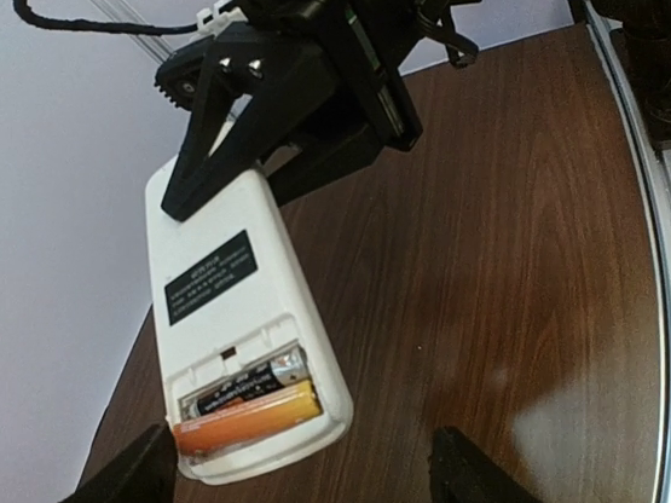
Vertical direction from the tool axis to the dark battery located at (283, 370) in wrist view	up
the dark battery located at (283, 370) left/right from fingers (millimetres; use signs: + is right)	-5
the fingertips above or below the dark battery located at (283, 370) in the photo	below
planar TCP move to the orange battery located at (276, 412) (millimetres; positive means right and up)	[-6, +9]
